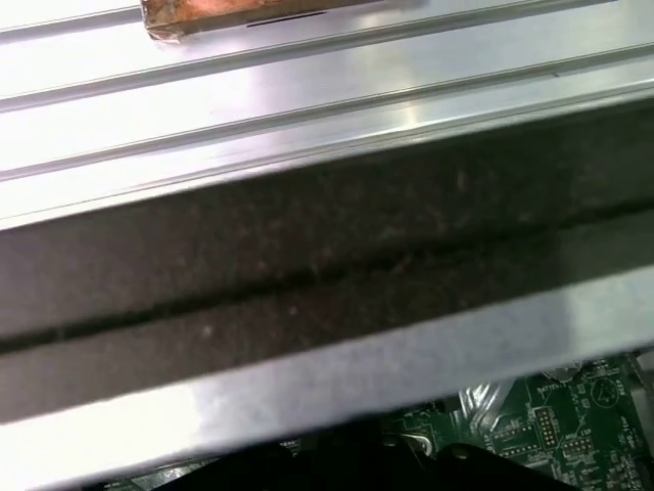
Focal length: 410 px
### The point at (x=113, y=186) is how far from the camera?
0.207 metres

### If I'm looking through this camera, how far away is the point at (x=302, y=127)?
0.215 metres

### Verify: the point at (x=623, y=452) has smaller depth from the camera than the point at (x=479, y=45).
yep

### Find out if the point at (x=570, y=95) is farther than 0.15 metres from the camera
yep

### Checking: how far is the point at (x=24, y=47) from my camera right now?
0.216 metres

### I want to know how far the point at (x=271, y=159) is from the camera.
0.212 metres

